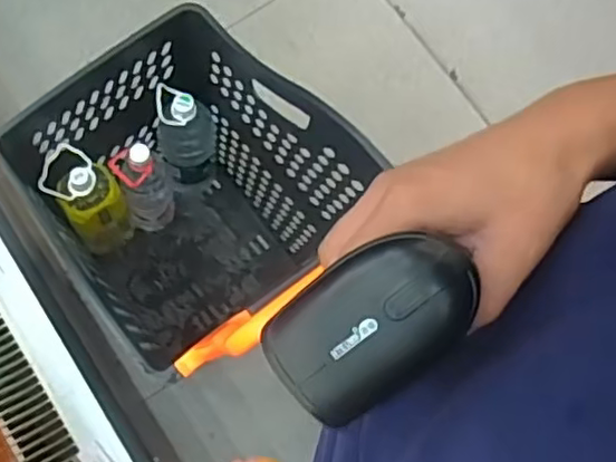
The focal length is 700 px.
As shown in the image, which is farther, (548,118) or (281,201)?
(281,201)

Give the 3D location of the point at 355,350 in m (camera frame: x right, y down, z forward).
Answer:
(0.020, 0.056, 0.325)

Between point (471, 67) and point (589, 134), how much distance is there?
1542mm

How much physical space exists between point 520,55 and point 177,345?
3.654 ft

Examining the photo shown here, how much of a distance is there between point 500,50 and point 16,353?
4.590 feet

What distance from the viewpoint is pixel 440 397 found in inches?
13.98

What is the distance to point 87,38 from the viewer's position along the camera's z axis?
182.8cm

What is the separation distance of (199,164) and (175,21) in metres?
0.326

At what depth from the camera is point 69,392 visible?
0.956 metres

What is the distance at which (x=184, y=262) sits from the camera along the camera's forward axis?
58.02 inches

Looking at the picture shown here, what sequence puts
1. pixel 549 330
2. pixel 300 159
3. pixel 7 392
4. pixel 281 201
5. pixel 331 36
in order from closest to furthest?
pixel 549 330
pixel 7 392
pixel 300 159
pixel 281 201
pixel 331 36

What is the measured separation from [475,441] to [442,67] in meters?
1.585

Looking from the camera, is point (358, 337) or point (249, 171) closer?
point (358, 337)

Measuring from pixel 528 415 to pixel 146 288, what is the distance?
1222 mm

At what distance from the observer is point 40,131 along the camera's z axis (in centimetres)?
105.7

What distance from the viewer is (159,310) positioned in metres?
1.428

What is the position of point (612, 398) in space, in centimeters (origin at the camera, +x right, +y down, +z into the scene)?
(10.9, 6.2, 27.3)

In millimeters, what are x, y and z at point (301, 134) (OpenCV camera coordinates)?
(-14, -138, 1040)

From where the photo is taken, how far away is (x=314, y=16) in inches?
71.80

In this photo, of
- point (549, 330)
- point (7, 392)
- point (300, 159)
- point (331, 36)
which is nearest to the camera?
point (549, 330)

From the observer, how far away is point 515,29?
1874 millimetres

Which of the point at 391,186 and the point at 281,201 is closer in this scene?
the point at 391,186

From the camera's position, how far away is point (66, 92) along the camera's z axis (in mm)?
1044
